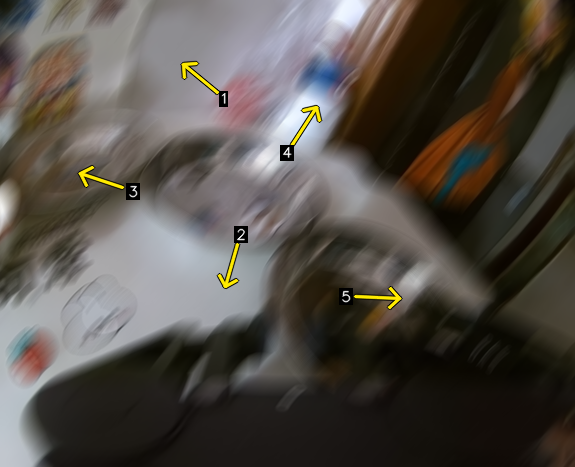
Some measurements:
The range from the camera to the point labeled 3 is 19.8 cm.
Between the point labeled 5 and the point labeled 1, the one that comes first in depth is the point labeled 5.
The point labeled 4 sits 36.0 cm from the camera.
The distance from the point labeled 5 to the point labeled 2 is 14.5 cm.
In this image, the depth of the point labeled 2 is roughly 18.2 cm.
